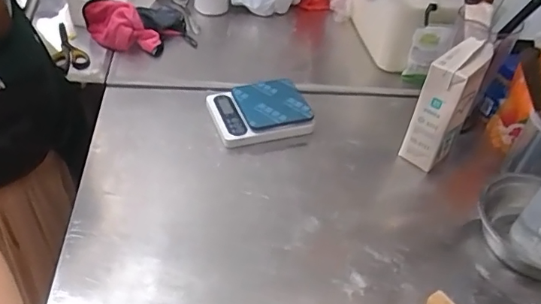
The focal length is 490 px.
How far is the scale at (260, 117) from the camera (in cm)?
92.1
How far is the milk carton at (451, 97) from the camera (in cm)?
82.2
